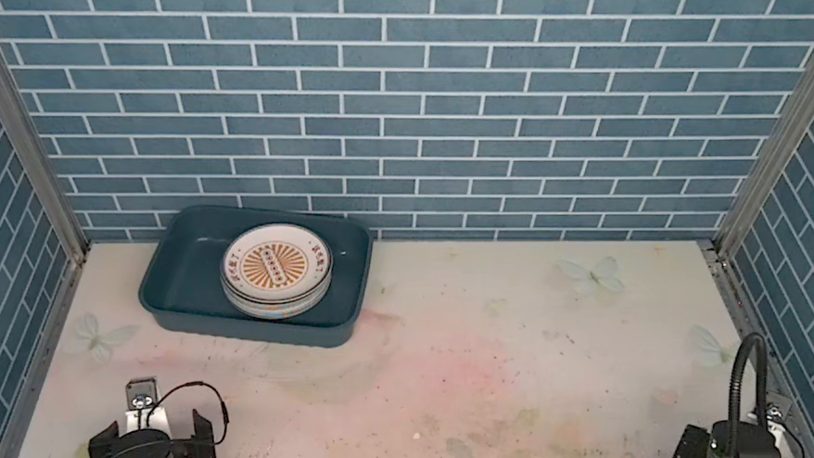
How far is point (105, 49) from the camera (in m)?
1.00
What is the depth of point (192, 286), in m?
1.17
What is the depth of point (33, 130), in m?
1.10
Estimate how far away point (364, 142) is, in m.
1.12
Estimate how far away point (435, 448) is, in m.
0.98
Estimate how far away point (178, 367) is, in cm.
108.0
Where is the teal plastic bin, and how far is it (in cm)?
(184, 298), 116.3 cm
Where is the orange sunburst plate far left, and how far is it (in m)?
(273, 270), 1.130 m
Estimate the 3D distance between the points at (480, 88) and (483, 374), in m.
0.44
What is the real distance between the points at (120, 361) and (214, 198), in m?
0.33
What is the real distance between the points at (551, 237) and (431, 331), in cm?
34.6
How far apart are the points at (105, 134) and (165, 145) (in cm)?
9.6
